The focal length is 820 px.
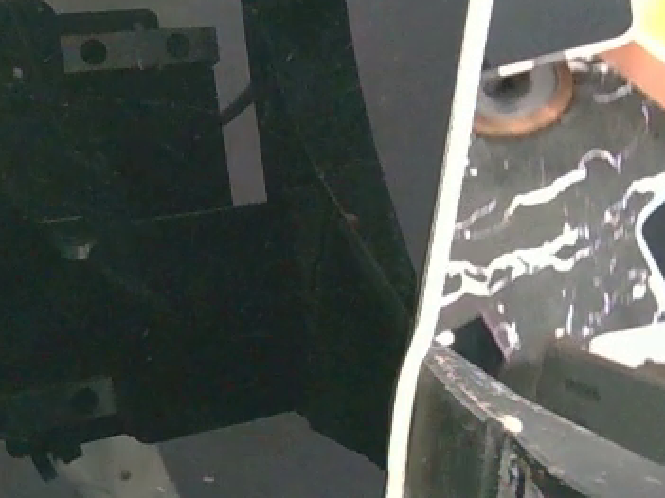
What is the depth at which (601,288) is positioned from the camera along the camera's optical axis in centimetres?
53.6

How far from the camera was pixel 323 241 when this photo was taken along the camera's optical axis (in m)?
0.116

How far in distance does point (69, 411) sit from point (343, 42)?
0.064 metres

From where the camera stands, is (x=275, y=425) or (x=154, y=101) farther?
(x=275, y=425)

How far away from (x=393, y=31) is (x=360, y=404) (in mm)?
56

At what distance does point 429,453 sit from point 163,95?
2.52 inches

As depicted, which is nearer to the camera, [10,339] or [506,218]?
[10,339]

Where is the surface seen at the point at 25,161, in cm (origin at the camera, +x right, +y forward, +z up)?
(-3.9, 10.0, 1.1)

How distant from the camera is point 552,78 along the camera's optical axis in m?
0.625

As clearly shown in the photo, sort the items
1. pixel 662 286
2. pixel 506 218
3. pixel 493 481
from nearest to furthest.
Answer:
pixel 493 481 → pixel 662 286 → pixel 506 218

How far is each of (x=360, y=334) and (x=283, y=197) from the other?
25 millimetres

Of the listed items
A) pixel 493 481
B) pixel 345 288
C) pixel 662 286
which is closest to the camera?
pixel 493 481

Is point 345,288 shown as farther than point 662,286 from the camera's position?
No

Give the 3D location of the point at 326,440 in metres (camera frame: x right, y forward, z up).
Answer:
(-0.001, 0.128, -0.030)

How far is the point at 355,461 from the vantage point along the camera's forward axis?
13.0cm

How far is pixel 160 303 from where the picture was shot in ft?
0.370

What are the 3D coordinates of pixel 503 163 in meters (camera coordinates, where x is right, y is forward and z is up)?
(0.118, 0.601, 0.060)

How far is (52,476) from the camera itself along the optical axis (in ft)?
0.386

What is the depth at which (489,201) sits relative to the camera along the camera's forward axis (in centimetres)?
58.6

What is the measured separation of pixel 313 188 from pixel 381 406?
3.7 centimetres

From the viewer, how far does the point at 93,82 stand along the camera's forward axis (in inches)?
3.89

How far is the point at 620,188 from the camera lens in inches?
22.58

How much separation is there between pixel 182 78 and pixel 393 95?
0.028m
